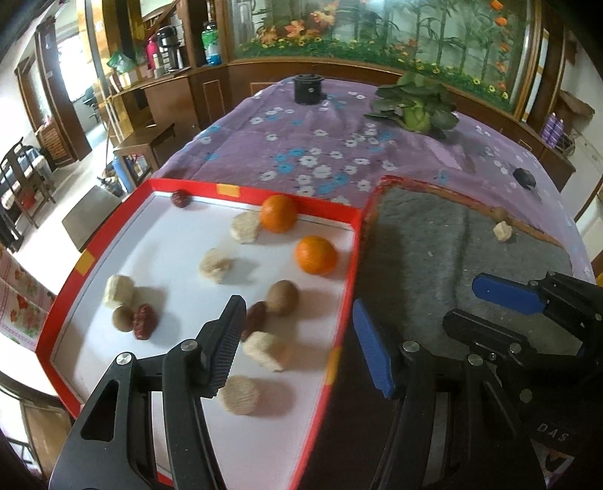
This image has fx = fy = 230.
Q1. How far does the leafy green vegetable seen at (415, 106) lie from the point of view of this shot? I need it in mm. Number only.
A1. 321

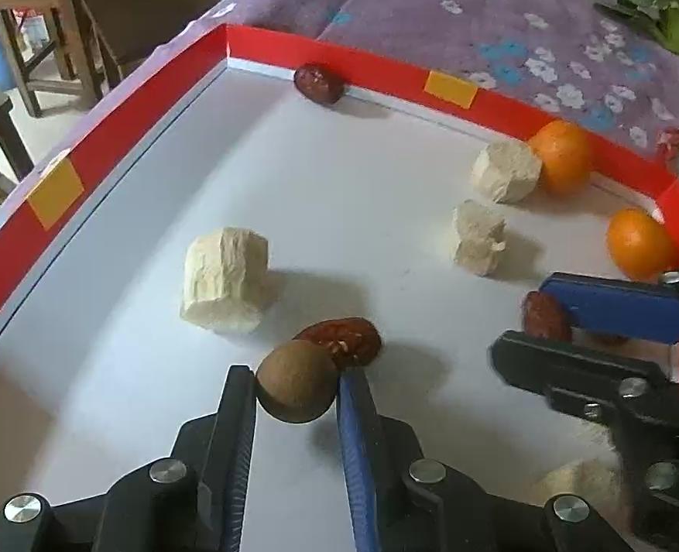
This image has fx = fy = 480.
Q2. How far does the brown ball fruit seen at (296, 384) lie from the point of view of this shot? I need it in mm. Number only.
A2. 112

